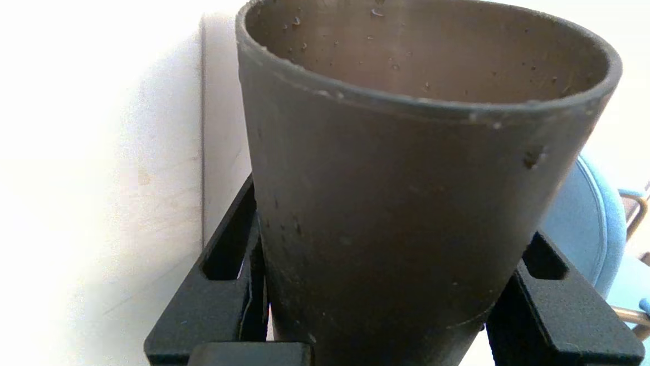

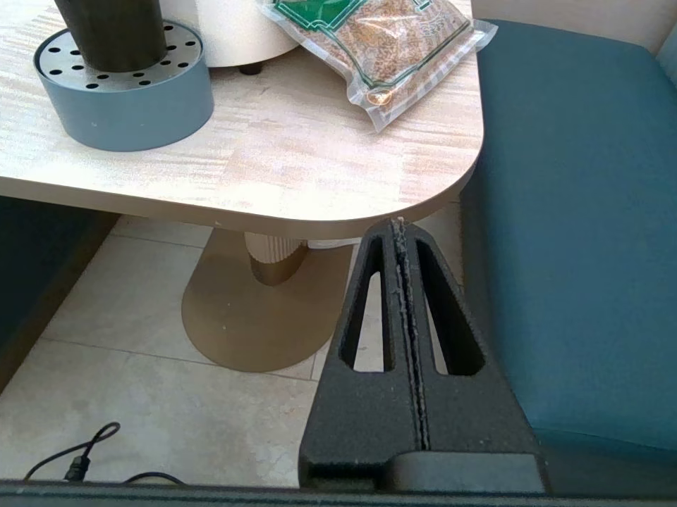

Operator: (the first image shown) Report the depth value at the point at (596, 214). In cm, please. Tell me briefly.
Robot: 51.0 centimeters from the camera.
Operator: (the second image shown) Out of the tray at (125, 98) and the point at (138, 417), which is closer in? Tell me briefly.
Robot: The tray at (125, 98) is closest.
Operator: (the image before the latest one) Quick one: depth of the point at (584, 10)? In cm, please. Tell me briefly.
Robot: 89.0 centimeters.
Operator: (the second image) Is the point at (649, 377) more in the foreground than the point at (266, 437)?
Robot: Yes
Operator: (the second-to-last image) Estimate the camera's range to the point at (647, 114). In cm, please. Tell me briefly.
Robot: About 97.9 centimeters.
